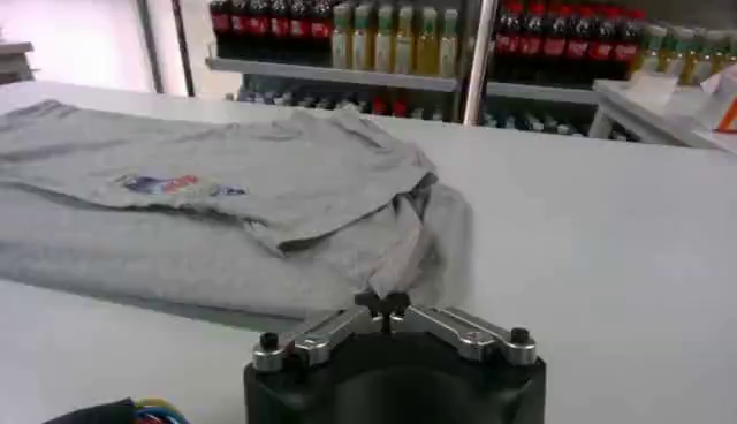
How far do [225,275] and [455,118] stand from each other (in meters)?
1.132

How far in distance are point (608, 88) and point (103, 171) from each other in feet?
3.620

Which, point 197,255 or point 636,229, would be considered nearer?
point 197,255

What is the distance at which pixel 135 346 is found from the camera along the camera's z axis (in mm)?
214

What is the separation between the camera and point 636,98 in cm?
88.1

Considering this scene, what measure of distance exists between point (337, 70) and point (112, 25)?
59.82 inches

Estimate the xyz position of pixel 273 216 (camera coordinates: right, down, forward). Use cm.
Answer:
(-8.4, -0.3, 32.4)

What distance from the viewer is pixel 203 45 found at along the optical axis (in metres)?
1.931

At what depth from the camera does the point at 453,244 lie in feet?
1.028

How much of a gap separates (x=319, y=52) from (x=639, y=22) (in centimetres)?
101.0

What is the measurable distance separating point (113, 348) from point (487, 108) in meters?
1.452

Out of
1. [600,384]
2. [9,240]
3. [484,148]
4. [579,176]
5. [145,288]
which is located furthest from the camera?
[484,148]

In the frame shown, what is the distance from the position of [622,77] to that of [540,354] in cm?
131.5

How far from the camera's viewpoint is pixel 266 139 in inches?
19.35

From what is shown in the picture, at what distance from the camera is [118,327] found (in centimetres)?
22.4

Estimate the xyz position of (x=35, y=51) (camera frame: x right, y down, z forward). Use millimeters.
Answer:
(-1904, -944, 2132)

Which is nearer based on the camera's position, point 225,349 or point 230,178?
point 225,349

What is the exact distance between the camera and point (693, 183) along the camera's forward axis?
1.498ft

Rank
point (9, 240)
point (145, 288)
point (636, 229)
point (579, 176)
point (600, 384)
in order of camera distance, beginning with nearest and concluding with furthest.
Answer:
point (600, 384) → point (145, 288) → point (9, 240) → point (636, 229) → point (579, 176)

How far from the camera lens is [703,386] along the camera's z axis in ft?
0.692

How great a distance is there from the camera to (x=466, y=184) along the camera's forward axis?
0.418 metres

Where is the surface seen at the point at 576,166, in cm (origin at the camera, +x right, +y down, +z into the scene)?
(25.9, -6.7, 48.3)

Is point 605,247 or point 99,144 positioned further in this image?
point 99,144
